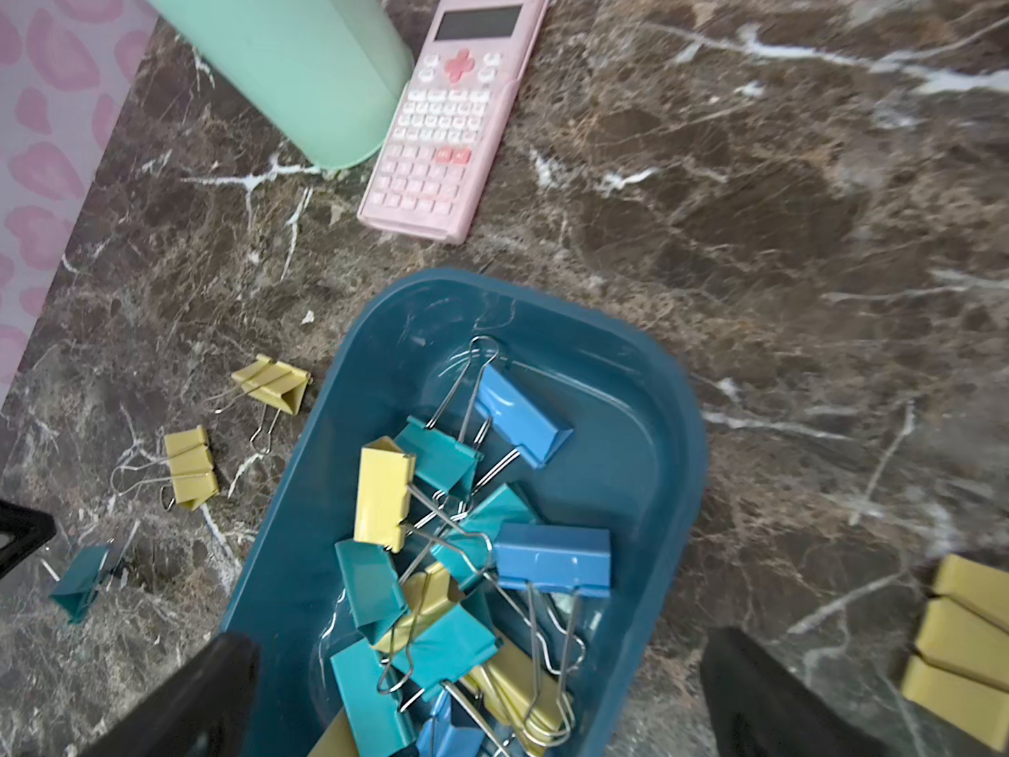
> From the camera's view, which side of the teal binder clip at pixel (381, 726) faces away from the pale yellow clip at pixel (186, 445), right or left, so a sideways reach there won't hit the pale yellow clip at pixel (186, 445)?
Right
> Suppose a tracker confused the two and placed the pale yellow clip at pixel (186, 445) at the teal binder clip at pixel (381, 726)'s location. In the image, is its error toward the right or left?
Right
